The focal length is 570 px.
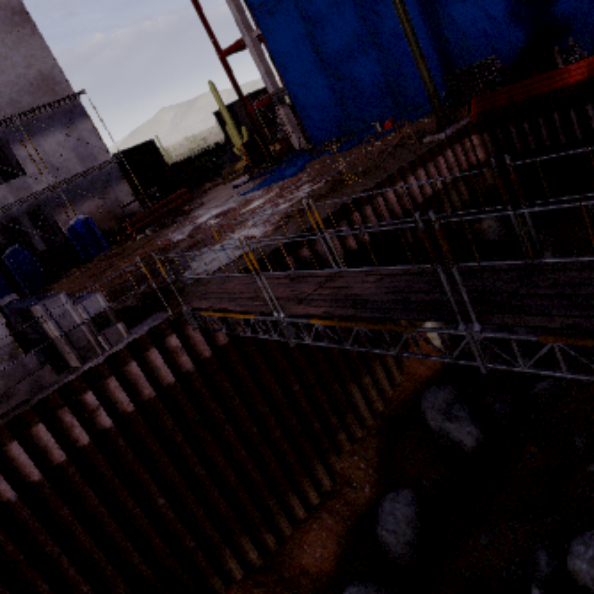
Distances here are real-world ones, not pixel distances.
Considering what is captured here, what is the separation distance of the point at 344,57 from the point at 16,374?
75.4ft

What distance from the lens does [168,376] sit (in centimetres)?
1272

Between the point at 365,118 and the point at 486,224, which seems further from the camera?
the point at 365,118

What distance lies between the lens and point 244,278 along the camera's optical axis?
41.8 ft

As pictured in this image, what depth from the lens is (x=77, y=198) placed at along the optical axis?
34.6 m

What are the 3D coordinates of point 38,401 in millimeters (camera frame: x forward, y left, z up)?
(11507, 4856, -1959)

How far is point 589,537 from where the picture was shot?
8374mm

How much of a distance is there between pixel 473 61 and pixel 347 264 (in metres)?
13.4

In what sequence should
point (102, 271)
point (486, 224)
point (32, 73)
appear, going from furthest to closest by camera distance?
point (32, 73) > point (102, 271) > point (486, 224)

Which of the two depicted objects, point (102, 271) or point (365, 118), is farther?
point (365, 118)

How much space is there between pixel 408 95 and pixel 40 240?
94.6ft

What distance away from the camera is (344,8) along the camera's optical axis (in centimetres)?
2679

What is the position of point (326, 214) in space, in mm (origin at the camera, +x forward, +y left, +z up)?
(15350, -864, 2264)

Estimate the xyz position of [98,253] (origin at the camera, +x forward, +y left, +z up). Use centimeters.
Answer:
(3272, 1076, 248)

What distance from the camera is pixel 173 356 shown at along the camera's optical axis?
12911 mm

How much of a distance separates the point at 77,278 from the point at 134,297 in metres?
11.6

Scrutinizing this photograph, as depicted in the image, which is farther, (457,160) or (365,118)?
(365,118)

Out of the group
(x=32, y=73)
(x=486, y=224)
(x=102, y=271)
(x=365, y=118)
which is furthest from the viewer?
(x=32, y=73)

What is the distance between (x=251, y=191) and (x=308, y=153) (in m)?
5.71

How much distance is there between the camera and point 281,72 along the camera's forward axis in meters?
32.7

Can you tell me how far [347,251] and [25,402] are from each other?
27.3 ft

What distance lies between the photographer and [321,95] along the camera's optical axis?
31.3m

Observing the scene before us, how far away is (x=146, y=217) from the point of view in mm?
32943
